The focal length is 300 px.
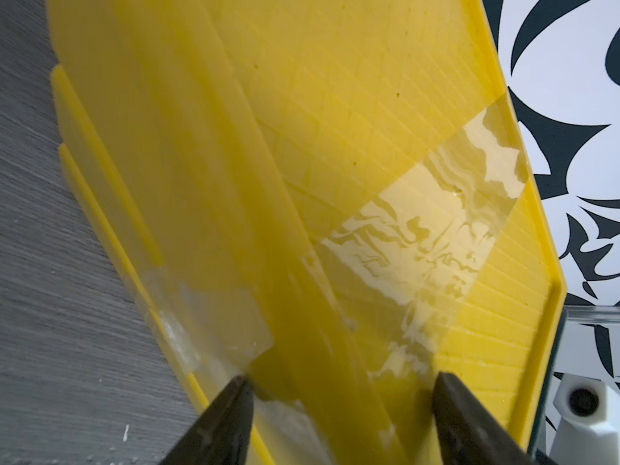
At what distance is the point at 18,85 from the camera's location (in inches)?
8.70

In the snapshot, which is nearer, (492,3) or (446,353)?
(446,353)

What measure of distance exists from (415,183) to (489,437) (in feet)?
0.225

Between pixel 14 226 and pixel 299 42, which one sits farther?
pixel 14 226

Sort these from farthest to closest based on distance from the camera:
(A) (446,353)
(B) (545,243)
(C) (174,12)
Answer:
(B) (545,243)
(A) (446,353)
(C) (174,12)

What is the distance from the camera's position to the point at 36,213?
0.218 meters

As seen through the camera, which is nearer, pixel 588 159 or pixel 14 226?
pixel 14 226

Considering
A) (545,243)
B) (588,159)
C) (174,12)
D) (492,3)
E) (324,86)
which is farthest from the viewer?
(588,159)

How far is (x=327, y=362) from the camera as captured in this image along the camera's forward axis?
62 mm

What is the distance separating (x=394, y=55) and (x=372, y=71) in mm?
15

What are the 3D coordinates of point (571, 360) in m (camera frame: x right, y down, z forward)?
(0.683, 0.314, 0.730)

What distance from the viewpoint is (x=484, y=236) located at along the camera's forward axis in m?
0.125

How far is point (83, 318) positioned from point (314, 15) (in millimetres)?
240

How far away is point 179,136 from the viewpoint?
0.207 ft

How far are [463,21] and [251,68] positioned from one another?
128 millimetres

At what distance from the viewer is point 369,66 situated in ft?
0.303

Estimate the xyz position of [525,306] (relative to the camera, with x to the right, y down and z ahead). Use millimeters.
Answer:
(112, 36, 146)

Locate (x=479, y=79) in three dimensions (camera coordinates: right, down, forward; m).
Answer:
(0.085, -0.072, 0.141)

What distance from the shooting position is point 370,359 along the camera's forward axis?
3.19 inches

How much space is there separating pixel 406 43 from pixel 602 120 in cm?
40.9

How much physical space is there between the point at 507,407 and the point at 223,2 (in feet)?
0.552

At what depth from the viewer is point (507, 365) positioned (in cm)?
12.8

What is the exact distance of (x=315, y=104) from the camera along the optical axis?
0.080 meters
